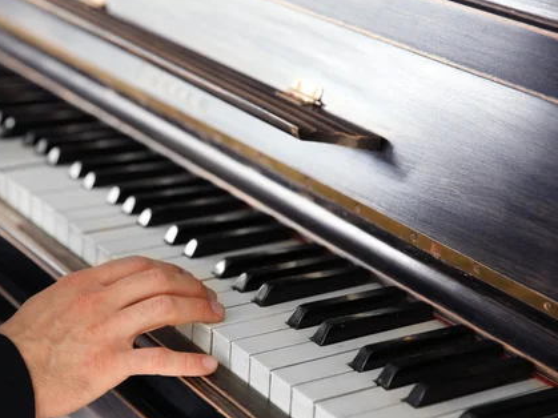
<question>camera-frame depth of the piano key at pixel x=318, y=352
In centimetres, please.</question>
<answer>106.2 cm</answer>
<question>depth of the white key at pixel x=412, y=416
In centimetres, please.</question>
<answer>99.2 cm</answer>
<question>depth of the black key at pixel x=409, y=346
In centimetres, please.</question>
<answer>106.3 cm</answer>
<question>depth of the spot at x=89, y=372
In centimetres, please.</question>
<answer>109.3 cm</answer>
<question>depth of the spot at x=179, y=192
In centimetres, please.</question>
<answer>131.6 cm</answer>
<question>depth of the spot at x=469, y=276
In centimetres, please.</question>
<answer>111.7 cm</answer>
